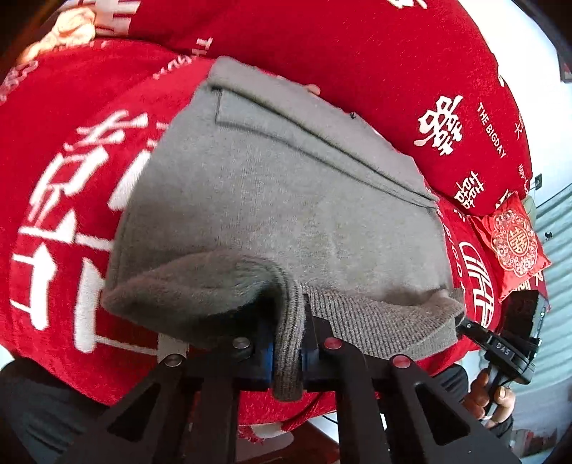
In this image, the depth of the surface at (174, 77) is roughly 21.0 centimetres.
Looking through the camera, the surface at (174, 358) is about 6.6 centimetres away.
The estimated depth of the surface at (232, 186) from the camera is 14.7 centimetres.
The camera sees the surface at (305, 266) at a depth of 15.0 centimetres.
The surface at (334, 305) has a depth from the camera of 13.5 centimetres.
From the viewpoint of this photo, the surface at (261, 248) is 13.9 centimetres away.
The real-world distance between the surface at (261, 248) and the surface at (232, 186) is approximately 4.9 centimetres.
